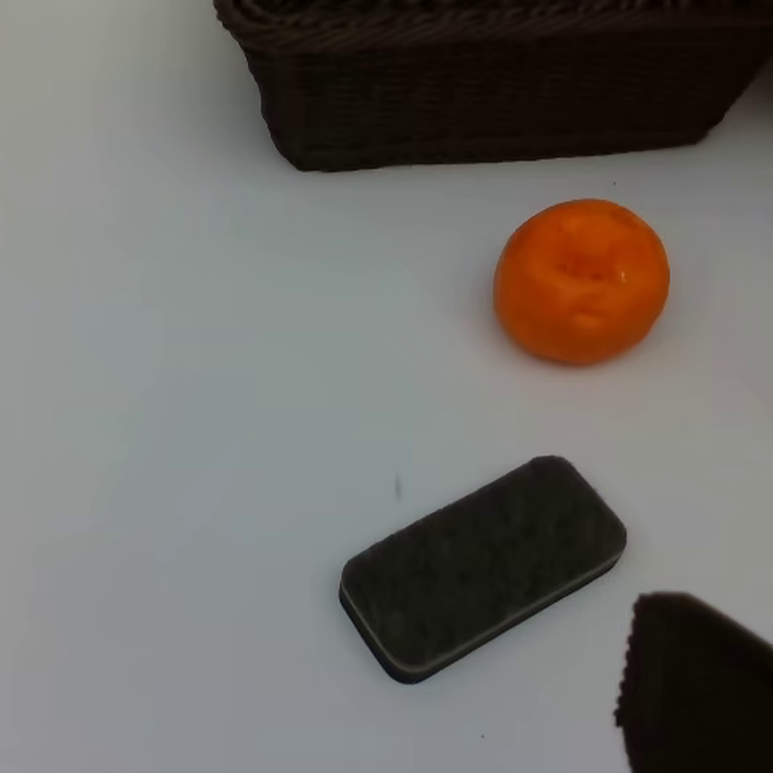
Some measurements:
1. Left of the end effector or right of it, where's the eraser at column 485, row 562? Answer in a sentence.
To reach the eraser at column 485, row 562, the hand has to go right.
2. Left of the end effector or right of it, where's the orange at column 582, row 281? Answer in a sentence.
To reach the orange at column 582, row 281, the hand has to go right.
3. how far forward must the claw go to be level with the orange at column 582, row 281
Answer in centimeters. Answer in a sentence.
In the pointing direction, the distance still to close between the jaws and the orange at column 582, row 281 is 30 cm.
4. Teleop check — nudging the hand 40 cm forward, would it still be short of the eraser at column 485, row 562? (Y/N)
N
